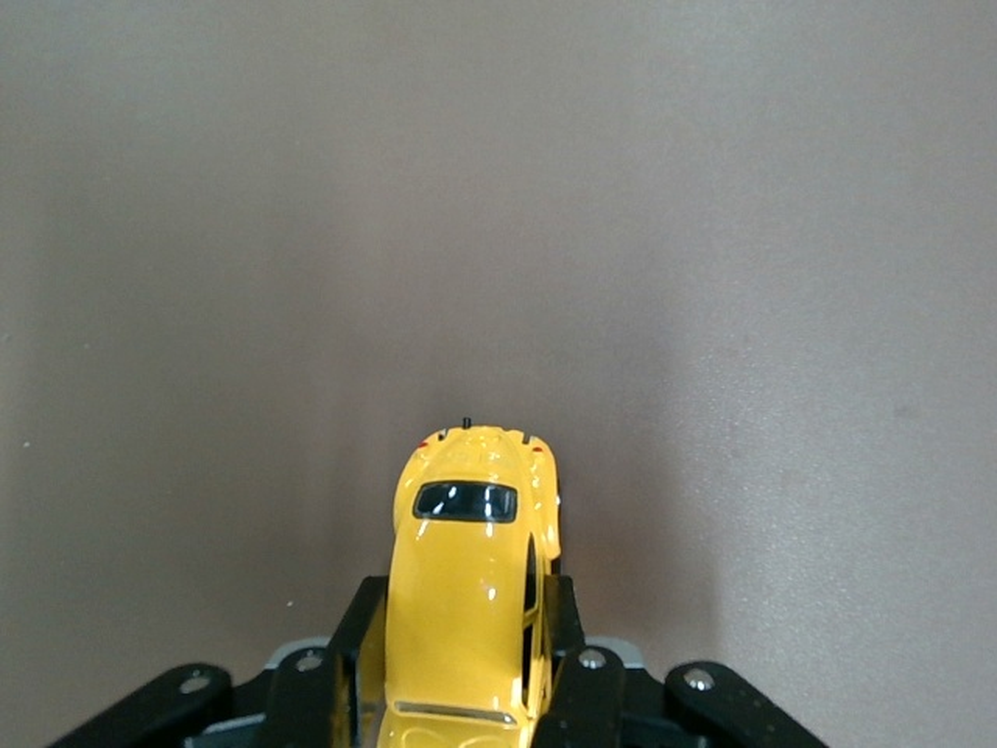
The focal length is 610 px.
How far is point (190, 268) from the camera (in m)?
0.21
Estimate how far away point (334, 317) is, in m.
0.20
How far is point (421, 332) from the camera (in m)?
0.19
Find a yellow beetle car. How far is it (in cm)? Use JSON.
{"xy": [475, 499], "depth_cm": 14.3}
